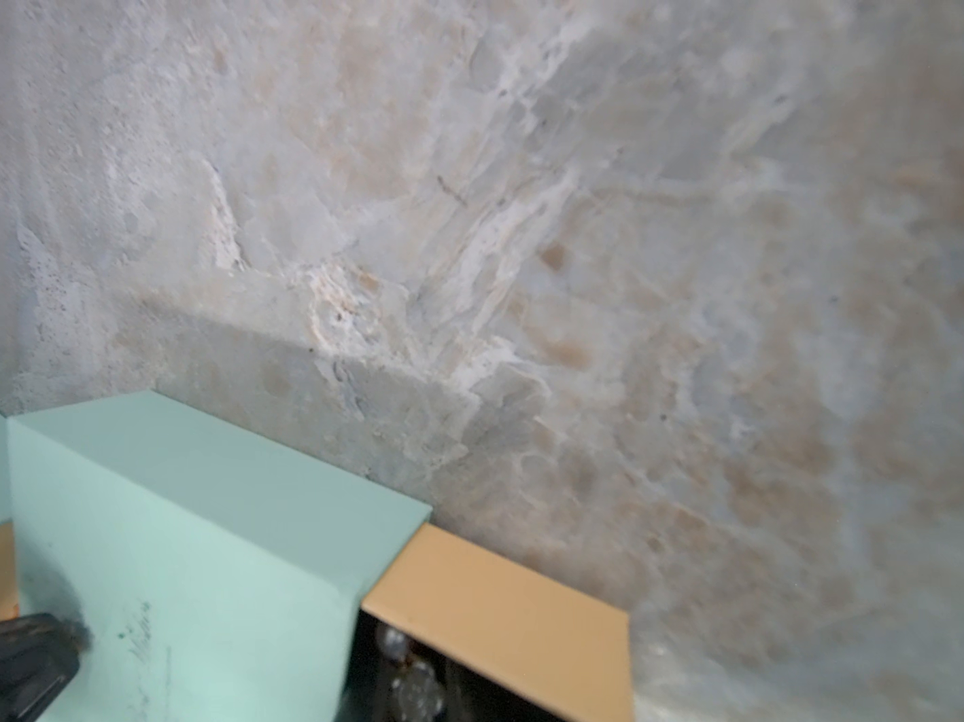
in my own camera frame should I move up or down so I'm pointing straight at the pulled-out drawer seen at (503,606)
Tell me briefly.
Needs to go up.
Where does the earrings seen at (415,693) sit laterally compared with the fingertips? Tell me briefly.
Probably 0.2 cm left.
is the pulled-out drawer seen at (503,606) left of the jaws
no
